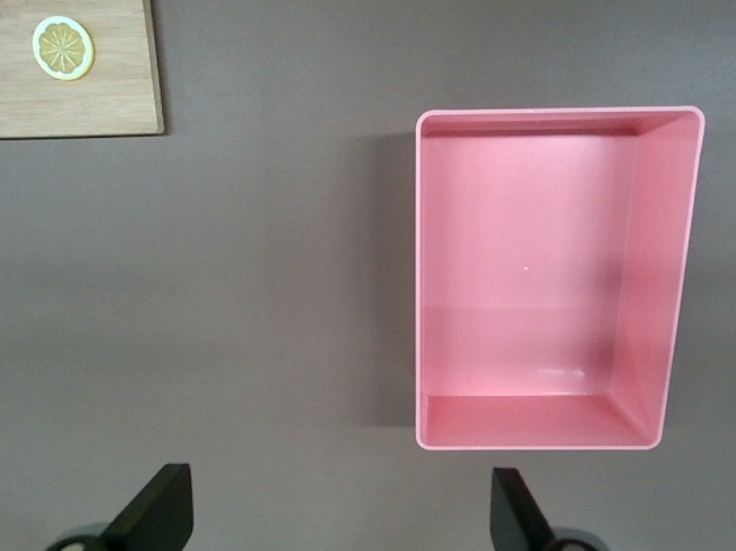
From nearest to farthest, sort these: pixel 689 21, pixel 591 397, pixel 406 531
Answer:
pixel 689 21
pixel 591 397
pixel 406 531

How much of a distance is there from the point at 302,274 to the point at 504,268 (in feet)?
0.732

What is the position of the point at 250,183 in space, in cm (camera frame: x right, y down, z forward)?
(-12.5, -9.8, 55.3)

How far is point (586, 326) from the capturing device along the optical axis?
0.562m

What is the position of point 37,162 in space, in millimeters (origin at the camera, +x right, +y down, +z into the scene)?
(-358, -122, 561)

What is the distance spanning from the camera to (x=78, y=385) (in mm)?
616

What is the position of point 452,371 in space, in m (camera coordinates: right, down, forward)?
(0.097, 0.111, 0.583)

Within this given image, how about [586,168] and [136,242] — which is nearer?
[586,168]

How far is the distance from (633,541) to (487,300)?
1.218 feet

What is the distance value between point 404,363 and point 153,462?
0.341 metres

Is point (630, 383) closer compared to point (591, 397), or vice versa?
point (630, 383)

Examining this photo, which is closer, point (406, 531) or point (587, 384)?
point (587, 384)

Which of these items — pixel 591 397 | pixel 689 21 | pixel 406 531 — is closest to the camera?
pixel 689 21

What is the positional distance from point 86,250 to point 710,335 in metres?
0.707

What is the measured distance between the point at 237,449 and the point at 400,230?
1.097ft

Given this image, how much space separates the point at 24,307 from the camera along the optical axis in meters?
0.599

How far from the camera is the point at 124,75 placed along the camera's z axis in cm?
52.3

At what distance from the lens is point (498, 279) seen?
0.557m

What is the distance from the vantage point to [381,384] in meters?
0.593

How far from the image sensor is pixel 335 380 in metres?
0.595

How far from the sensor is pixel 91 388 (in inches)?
24.26

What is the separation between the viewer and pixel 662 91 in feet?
1.659

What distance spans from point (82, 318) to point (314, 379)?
0.279 metres
